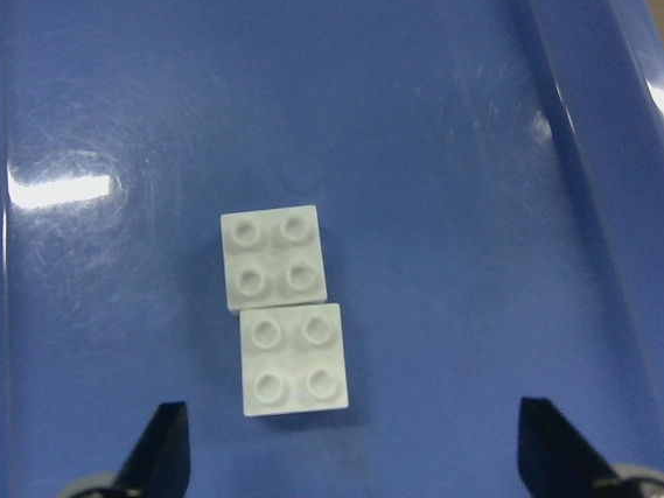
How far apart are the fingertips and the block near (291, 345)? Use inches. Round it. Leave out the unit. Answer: 1
